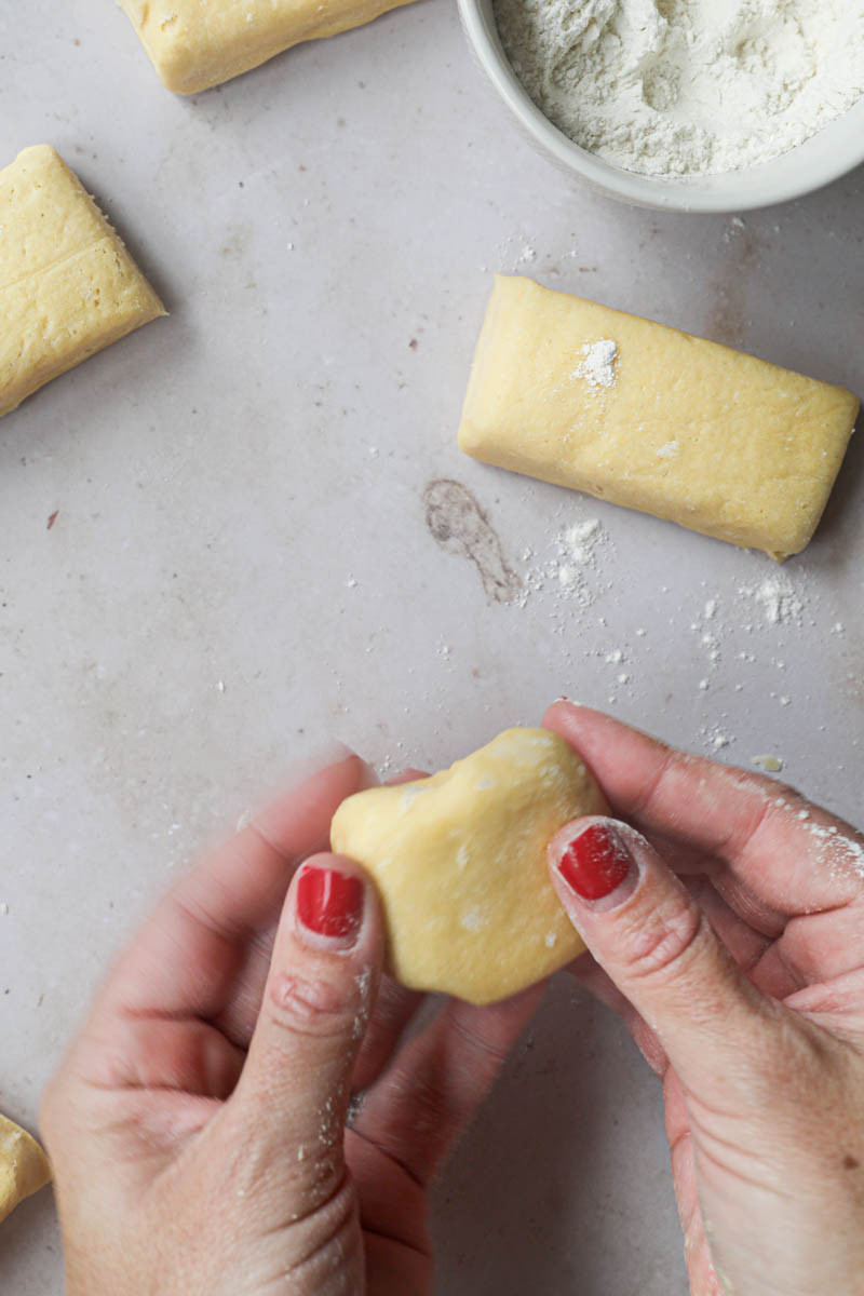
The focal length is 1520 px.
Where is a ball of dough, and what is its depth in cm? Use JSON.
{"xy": [473, 863], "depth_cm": 29.5}
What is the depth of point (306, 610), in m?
0.378
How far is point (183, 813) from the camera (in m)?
0.379
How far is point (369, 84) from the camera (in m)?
0.373
